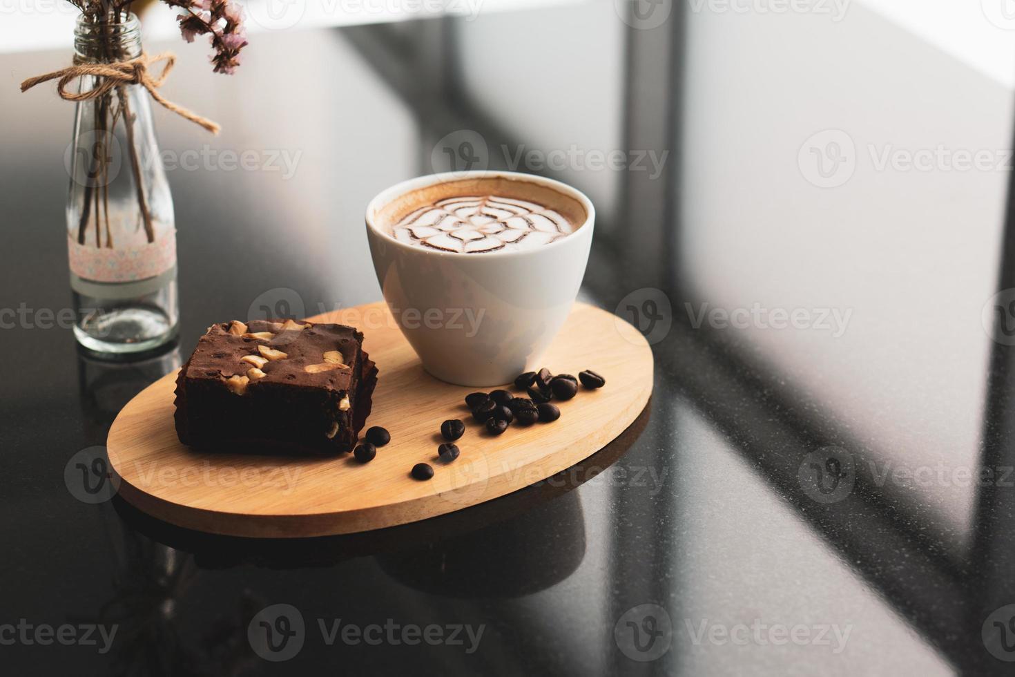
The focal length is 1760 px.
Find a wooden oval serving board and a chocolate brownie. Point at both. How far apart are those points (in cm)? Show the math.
Wooden oval serving board: at (411, 441), depth ≈ 74.2 cm
Chocolate brownie: at (275, 389), depth ≈ 70.9 cm
Gap across the image ≈ 5.8 cm
Depth gap = 74.2 - 70.9 = 3.3 cm
Total distance = √(gap across the image² + depth gap²) = √(5.8² + 3.3²) = 6.7 cm
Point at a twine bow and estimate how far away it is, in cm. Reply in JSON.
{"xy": [119, 80], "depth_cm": 76.7}
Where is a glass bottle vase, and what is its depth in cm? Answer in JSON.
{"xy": [119, 206], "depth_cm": 80.3}
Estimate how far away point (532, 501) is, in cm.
71.8
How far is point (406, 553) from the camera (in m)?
0.688
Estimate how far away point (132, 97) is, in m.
0.789
